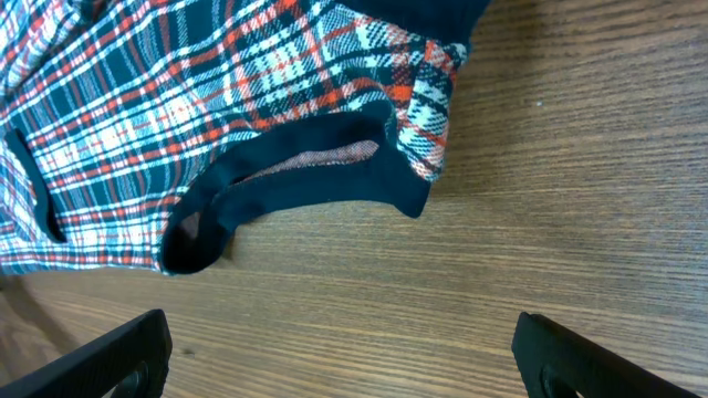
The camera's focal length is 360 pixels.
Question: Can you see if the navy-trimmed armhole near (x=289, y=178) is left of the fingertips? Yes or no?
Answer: Yes

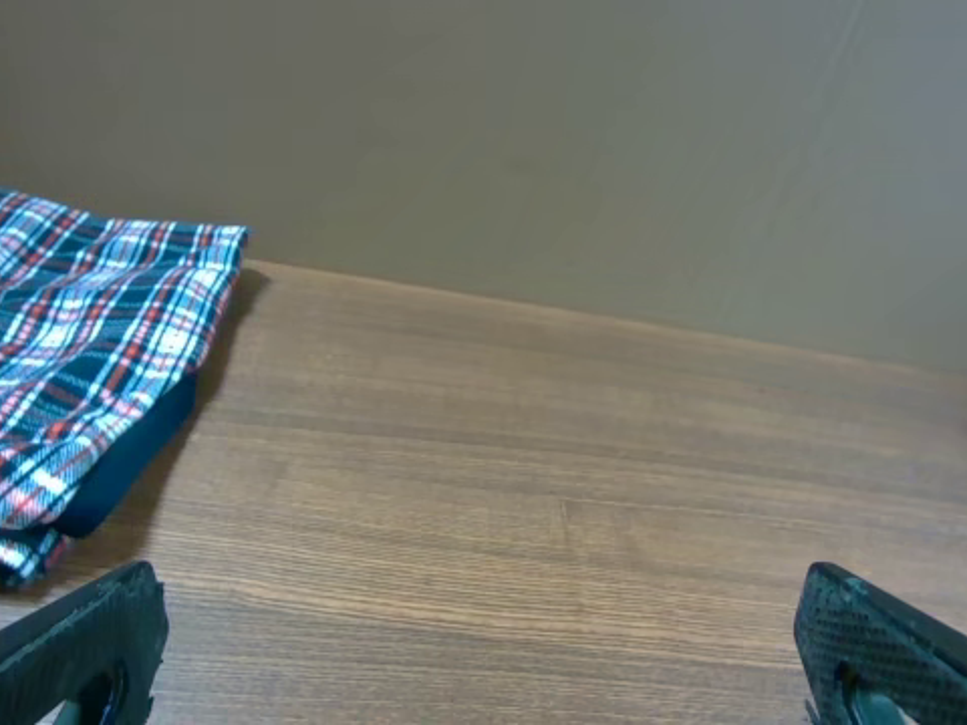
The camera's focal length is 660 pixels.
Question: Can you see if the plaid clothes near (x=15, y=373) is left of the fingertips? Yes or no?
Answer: Yes

